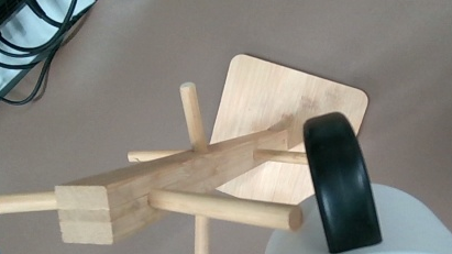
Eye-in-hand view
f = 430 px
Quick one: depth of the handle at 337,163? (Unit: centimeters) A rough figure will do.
It's about 12 centimeters away.

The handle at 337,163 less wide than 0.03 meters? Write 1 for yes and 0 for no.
1

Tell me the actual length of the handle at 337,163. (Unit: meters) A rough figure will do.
0.04 meters.

